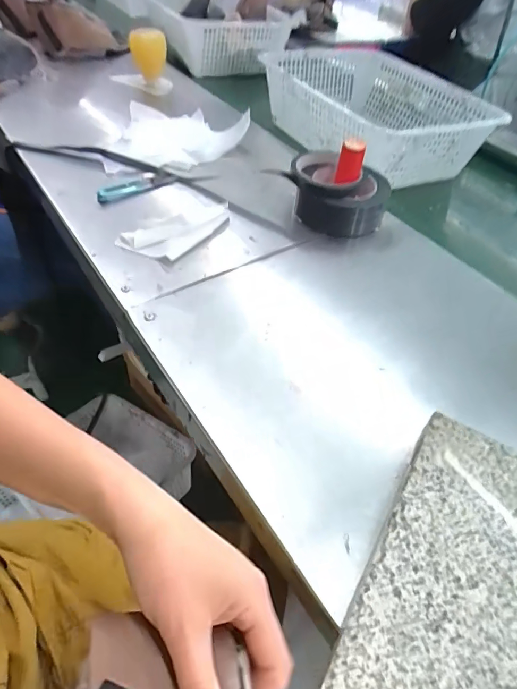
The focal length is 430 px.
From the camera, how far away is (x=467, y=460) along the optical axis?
34.2cm

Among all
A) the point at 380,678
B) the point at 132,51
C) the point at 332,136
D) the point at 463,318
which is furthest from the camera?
the point at 132,51

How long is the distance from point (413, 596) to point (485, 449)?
0.449 ft

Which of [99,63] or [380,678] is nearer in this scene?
[380,678]

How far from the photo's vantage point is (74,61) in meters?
1.004

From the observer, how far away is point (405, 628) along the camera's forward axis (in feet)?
0.863

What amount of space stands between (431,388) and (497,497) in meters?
0.194

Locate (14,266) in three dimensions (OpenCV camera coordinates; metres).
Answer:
(-0.512, -0.163, 0.890)

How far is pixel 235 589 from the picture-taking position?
0.718 ft

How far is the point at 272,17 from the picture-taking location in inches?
40.46

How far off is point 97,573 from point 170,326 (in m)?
0.231

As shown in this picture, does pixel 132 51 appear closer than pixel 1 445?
No

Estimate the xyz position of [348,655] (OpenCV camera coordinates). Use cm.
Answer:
(5.3, 18.4, 25.1)

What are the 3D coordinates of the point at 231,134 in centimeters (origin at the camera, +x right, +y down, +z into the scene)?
(-4.7, -35.9, 73.0)

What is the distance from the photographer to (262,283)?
0.496m

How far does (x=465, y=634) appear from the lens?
263mm

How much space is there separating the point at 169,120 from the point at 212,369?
547 millimetres

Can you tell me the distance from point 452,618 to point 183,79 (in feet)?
3.466

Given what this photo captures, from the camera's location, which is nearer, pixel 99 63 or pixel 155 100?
pixel 155 100

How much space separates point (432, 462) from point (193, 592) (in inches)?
8.33

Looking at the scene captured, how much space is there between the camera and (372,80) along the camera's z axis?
956 millimetres

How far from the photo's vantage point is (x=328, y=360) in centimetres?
49.9

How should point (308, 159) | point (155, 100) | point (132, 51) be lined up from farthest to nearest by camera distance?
point (132, 51), point (155, 100), point (308, 159)
